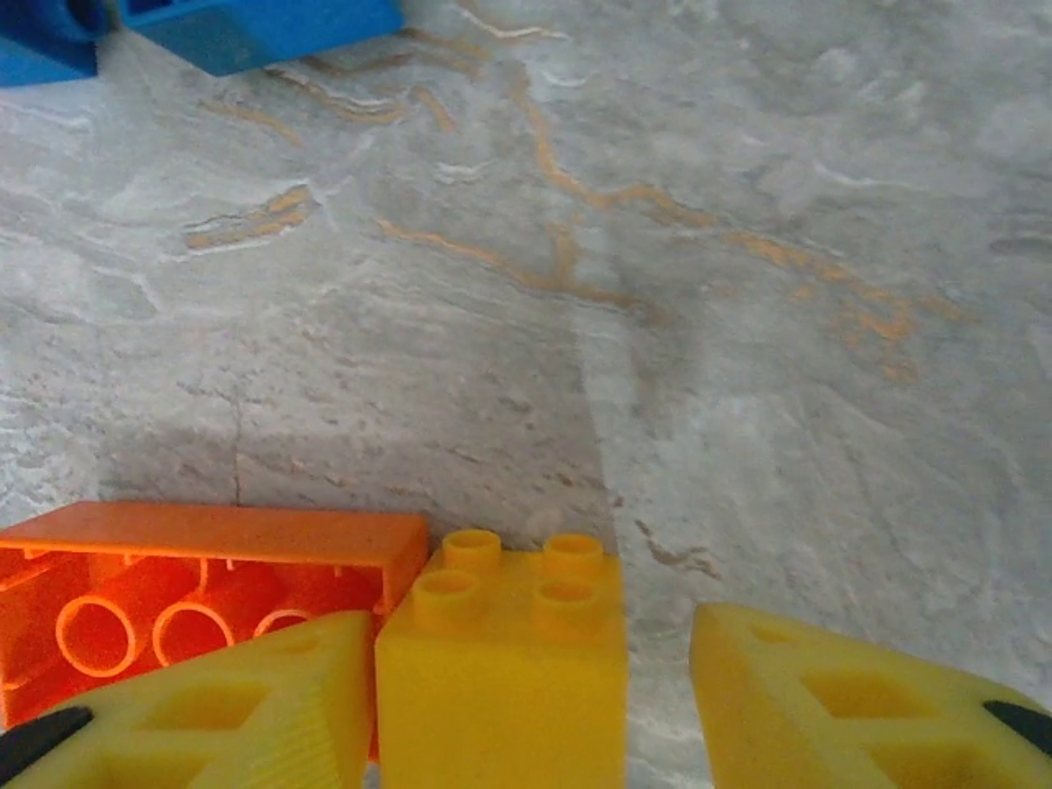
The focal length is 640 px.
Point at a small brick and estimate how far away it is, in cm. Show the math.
Position in the image: (502, 668)
Edges: (377, 659), (627, 659)
Size in pixels = 627 - 377 = 250 px
Real size ≈ 3.1 cm
Depth = focal length * real size / size in pixels = 640 * 3.1 / 250 = 7.9 cm
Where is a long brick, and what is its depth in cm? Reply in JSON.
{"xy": [198, 600], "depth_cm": 9.5}
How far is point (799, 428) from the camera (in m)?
0.101
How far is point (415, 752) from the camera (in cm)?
8.1
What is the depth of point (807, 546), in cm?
10.3
